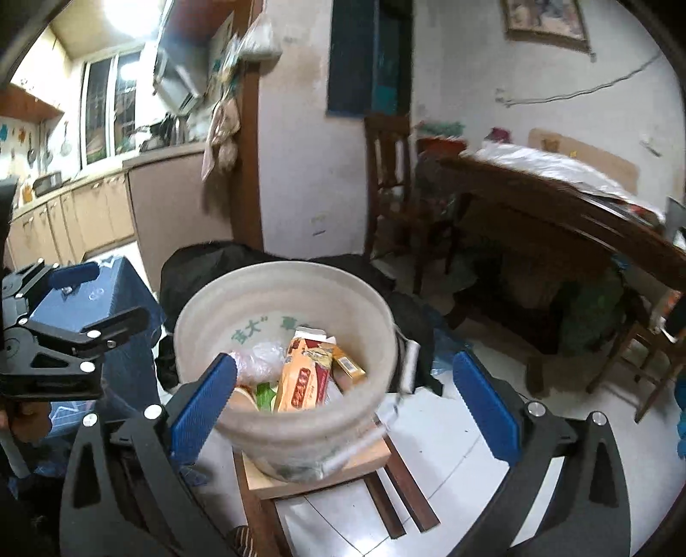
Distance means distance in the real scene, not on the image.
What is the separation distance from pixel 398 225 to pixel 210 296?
5.072ft

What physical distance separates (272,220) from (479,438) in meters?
1.199

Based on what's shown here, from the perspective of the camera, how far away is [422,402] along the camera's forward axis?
31.58 inches

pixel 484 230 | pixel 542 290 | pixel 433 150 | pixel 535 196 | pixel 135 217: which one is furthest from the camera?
pixel 433 150

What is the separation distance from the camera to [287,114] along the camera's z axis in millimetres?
951

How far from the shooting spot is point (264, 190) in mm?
1052

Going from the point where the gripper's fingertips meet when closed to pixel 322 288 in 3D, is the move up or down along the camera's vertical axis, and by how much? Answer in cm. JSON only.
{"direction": "up", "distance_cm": 2.9}

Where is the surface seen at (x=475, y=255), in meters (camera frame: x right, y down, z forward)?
(0.788, -0.169, 1.448)

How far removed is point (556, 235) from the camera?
1.560 feet

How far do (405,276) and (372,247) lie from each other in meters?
0.272

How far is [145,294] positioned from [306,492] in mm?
700

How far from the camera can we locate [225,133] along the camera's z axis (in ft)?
2.856

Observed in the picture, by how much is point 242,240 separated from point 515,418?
4.378ft

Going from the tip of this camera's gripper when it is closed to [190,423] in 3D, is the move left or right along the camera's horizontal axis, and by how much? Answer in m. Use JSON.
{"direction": "left", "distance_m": 0.051}

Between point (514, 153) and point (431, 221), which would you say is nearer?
point (514, 153)

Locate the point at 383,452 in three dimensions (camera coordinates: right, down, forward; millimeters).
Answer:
(64, 288, 377)

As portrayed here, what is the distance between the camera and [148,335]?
0.546 m

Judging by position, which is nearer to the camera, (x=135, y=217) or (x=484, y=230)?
(x=484, y=230)

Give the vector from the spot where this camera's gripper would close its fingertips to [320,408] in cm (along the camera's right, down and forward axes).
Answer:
(-2.0, 6.0, 5.6)

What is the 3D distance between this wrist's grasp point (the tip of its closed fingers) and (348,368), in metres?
0.242

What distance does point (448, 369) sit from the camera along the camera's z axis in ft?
2.999

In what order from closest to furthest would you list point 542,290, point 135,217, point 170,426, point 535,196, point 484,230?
point 170,426, point 535,196, point 484,230, point 542,290, point 135,217

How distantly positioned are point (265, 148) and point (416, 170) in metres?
0.999

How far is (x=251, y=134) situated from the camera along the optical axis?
89.5cm

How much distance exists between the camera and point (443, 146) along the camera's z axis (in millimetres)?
1386

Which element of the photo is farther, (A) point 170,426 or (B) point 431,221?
(B) point 431,221

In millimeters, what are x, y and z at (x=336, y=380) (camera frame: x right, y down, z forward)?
(-13, 141, 363)
